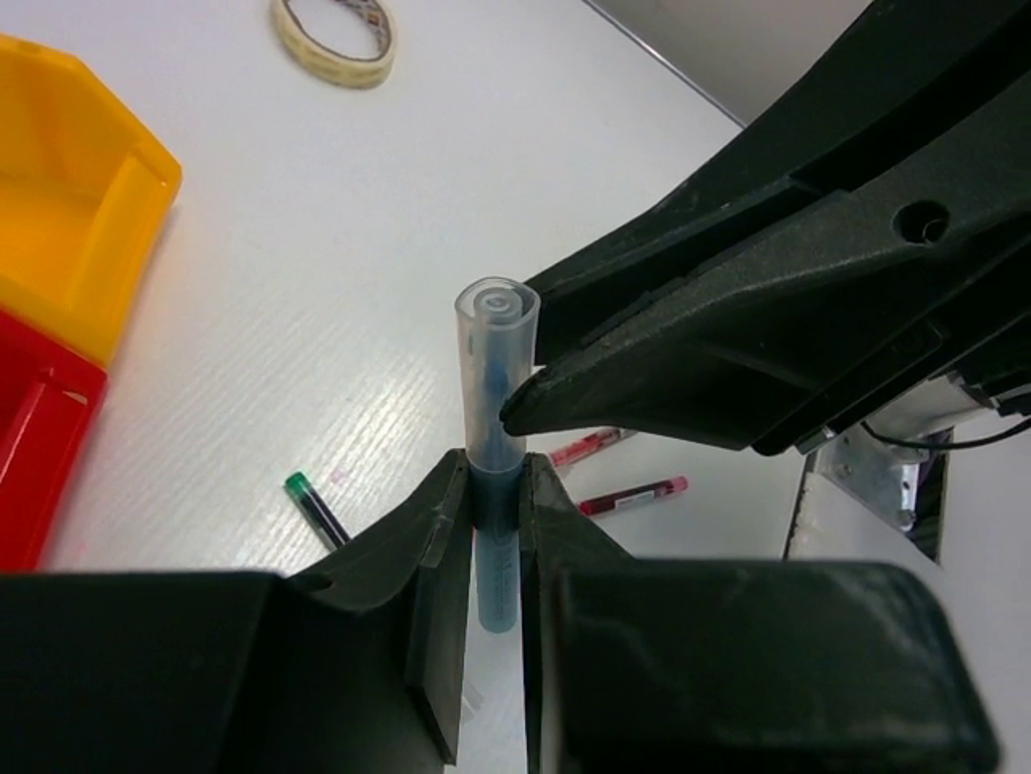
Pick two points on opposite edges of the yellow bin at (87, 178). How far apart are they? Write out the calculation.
True span: about 12.4 cm
Edge pixels: (91, 73), (91, 360)
Apparent span = 360 - 73 = 287 px
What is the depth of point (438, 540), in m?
0.09
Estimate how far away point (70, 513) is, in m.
0.26
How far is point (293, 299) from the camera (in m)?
0.34
